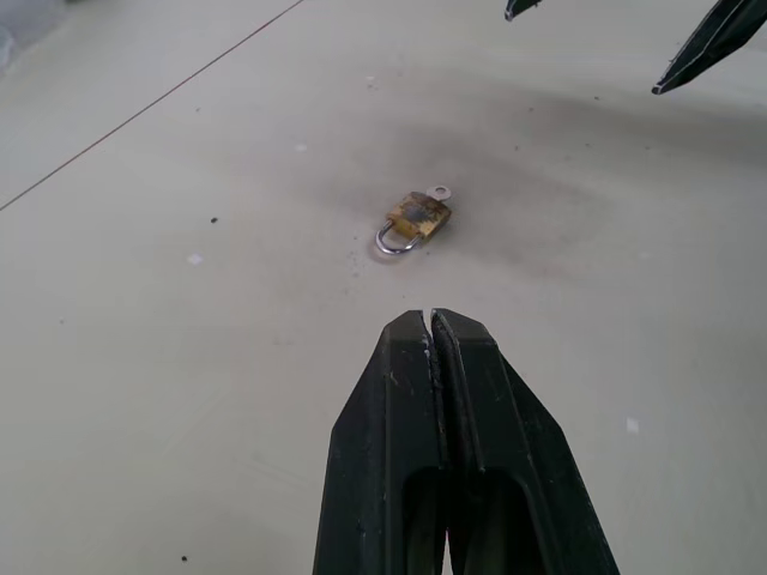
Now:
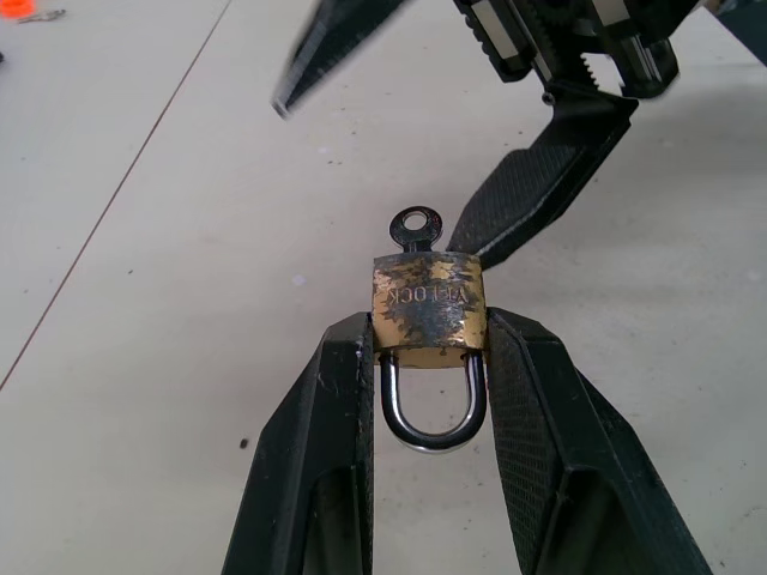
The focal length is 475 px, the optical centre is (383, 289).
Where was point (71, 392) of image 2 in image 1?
[131, 160]
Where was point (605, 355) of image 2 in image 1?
[481, 265]
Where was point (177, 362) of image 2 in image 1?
[200, 167]
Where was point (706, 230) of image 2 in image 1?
[626, 224]
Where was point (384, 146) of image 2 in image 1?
[417, 92]
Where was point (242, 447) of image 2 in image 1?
[211, 221]
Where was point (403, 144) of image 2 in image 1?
[433, 95]
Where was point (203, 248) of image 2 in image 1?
[253, 112]
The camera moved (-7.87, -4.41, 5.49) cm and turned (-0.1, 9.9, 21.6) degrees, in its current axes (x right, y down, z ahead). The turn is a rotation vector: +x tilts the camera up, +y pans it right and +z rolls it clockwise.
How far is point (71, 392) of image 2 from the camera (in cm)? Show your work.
Match in image 1: (131, 160)
Lens distortion: small
With the camera's turn undone = (131, 160) rotated by (0.1, -9.9, -21.6) degrees = (-20, 274)
Parallax in y = 274 - 392 = -118 px
Pixels from centre = 274 - 289 = -15 px
Depth = (focal length · move down - pixels from centre · move ahead) / parallax = (475 · (-4.41) - (-15) · 5.49) / (-118) = (-2094.75 - (-82.35)) / (-118) = -2012.4 / (-118) = 17.1 cm
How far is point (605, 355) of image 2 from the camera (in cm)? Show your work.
Match in image 1: (481, 265)
Lens distortion: small
With the camera's turn undone = (481, 265) rotated by (0.1, -9.9, -21.6) degrees = (384, 246)
Parallax in x = 384 - 605 = -221 px
Pixels from centre = 384 - 383 = 1 px
Depth = (focal length · move right - pixels from centre · move ahead) / parallax = (475 · (-7.87) - 1 · 5.49) / (-221) = (-3738.25 - 5.49) / (-221) = -3743.74 / (-221) = 16.9 cm
